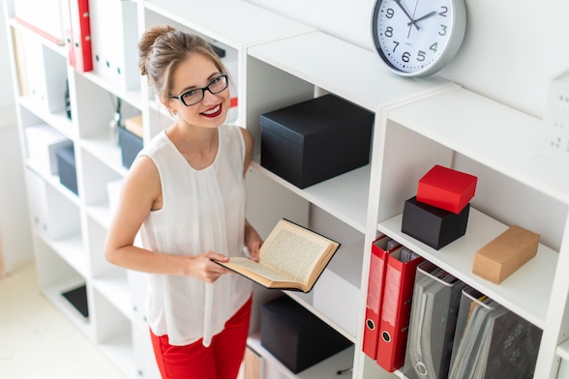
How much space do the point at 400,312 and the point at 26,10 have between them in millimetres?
1992

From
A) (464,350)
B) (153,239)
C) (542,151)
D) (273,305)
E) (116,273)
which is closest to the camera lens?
(542,151)

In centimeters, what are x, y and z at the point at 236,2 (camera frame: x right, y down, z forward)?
(-16, -61, 261)

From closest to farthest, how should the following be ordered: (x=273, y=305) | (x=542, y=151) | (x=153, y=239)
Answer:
(x=542, y=151) < (x=153, y=239) < (x=273, y=305)

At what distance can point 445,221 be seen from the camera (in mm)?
1889

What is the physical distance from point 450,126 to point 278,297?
1154mm

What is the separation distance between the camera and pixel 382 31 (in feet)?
6.92

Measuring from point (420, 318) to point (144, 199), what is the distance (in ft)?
2.59

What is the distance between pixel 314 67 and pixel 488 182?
54 cm

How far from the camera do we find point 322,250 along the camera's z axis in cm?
215

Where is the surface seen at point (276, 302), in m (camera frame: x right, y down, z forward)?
(-0.03, 0.38, 2.73)

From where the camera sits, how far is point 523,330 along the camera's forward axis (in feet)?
6.33

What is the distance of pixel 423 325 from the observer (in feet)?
6.58

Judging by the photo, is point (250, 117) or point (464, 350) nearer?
point (464, 350)

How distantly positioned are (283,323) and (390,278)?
26.4 inches

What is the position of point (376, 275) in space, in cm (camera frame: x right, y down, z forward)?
(24, 22, 206)

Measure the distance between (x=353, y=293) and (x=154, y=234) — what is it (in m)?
0.59

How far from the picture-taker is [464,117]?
1.87 m

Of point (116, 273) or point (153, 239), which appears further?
point (116, 273)

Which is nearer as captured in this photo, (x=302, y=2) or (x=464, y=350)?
(x=464, y=350)

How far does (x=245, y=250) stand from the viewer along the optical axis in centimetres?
257

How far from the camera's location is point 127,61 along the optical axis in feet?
8.95

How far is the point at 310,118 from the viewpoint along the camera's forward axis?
224 centimetres
